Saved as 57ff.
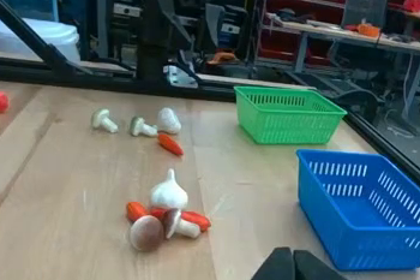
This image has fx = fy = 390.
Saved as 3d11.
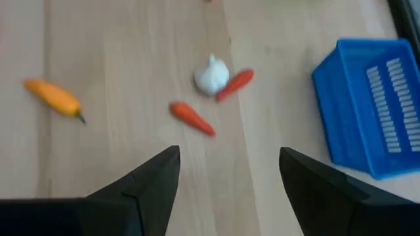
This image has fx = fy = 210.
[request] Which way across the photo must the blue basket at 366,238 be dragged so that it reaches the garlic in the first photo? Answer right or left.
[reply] Left.
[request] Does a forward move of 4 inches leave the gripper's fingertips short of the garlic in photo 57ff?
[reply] Yes.
